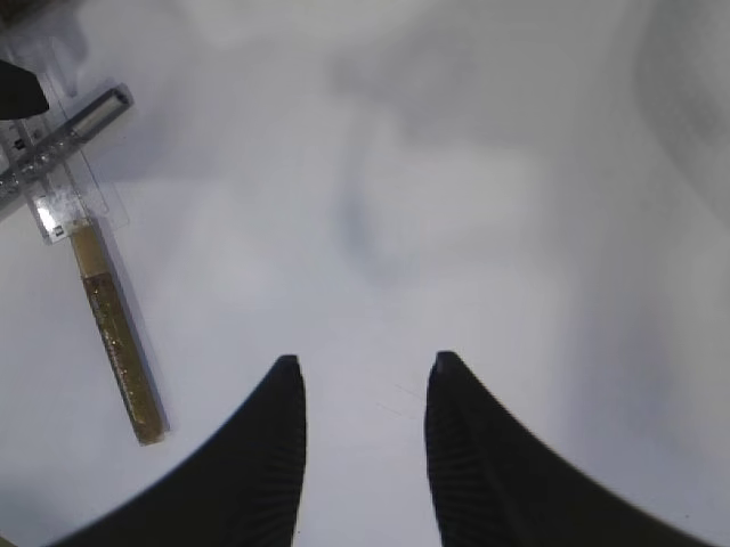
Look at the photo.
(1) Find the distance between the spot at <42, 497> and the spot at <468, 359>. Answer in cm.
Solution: 26.6 centimeters.
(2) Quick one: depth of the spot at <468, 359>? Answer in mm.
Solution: 294 millimeters.
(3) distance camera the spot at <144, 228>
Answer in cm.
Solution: 31.1 centimeters.
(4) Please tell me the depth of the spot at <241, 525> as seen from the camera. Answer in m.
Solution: 0.064 meters.
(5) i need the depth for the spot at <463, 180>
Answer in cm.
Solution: 28.6 centimeters.
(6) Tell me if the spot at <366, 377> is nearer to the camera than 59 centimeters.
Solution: Yes.
